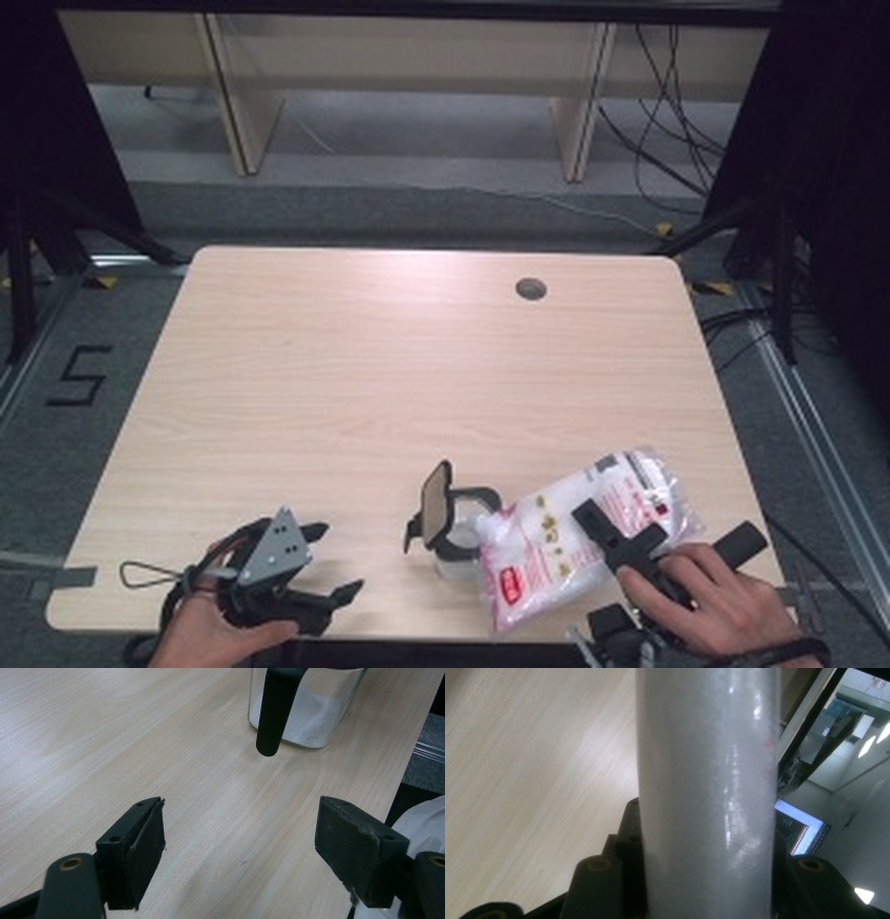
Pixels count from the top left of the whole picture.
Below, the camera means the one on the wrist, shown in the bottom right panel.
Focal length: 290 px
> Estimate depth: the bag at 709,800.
6.4 cm, roughly.
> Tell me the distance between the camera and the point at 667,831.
Roughly 6.7 cm.
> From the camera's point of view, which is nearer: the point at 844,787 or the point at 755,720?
The point at 755,720 is the nearer one.
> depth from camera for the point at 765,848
It's about 7.0 cm away.
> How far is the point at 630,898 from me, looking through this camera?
It's about 8.0 cm away.
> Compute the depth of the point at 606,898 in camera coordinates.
About 6.3 cm from the camera.
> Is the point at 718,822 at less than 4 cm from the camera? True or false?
False
